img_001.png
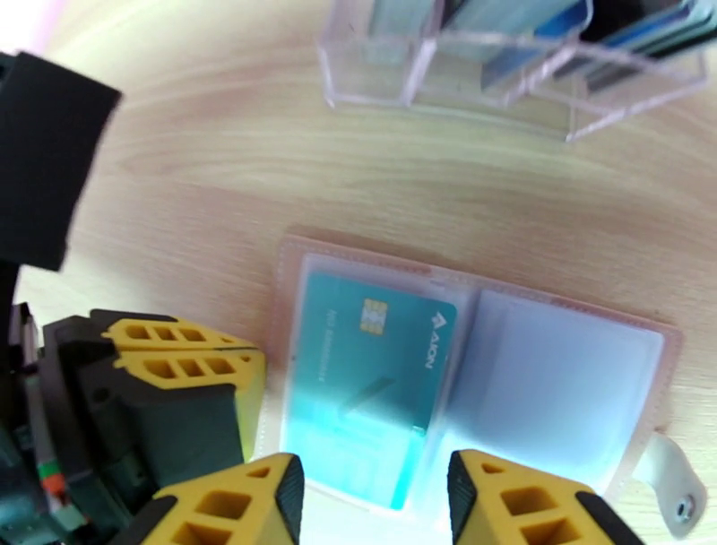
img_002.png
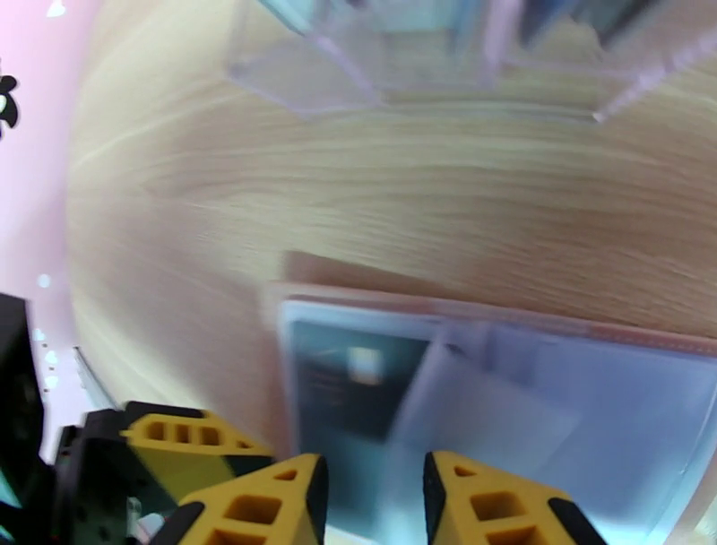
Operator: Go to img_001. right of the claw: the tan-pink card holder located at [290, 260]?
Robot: no
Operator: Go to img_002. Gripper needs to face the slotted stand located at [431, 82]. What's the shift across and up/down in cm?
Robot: You point straight at the slotted stand located at [431, 82] after moving 1.4 centimetres right and 9.1 centimetres up.
